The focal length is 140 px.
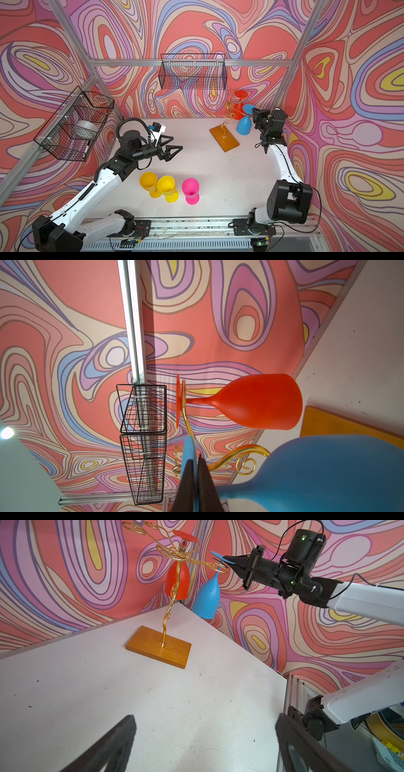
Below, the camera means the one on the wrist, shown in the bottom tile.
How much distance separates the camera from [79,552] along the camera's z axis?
1.301 feet

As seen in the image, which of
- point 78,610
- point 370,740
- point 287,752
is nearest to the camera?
point 287,752

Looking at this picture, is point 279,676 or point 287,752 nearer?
point 287,752

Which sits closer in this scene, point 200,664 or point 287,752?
point 287,752

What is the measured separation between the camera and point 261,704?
0.52 metres

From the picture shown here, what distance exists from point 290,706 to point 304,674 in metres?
0.22

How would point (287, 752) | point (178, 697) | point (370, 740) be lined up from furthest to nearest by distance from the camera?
point (370, 740) → point (178, 697) → point (287, 752)

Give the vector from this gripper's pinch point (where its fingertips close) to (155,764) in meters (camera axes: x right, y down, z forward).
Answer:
(-0.104, 0.196, 0.213)

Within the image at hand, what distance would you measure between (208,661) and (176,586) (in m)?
0.30

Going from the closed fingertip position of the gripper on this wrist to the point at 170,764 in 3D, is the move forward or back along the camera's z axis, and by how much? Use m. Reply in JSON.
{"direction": "forward", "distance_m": 0.222}

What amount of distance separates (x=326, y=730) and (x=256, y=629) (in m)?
0.46

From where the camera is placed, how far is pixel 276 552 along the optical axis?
1.839 ft

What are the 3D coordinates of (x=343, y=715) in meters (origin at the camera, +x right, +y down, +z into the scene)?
(0.349, 0.169, 0.353)

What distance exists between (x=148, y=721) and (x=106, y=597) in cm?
43.9

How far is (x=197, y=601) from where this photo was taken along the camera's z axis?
453 mm

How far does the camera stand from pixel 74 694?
0.35m

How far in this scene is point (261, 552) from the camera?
13.64 inches

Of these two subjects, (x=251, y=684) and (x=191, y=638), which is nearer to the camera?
(x=251, y=684)

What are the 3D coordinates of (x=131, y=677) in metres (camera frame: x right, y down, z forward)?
(-0.217, 0.095, 0.426)

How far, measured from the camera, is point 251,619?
718mm

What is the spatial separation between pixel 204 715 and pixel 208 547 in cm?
71.2

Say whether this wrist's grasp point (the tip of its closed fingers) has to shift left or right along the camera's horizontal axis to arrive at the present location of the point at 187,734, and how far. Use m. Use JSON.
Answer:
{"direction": "left", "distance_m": 0.040}

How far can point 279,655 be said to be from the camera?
2.332 feet

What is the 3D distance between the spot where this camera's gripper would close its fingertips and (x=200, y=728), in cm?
34.1

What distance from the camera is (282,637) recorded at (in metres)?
0.67

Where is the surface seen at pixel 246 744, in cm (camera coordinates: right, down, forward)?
(12.4, 26.8, 40.4)

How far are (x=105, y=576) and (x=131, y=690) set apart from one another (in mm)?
374
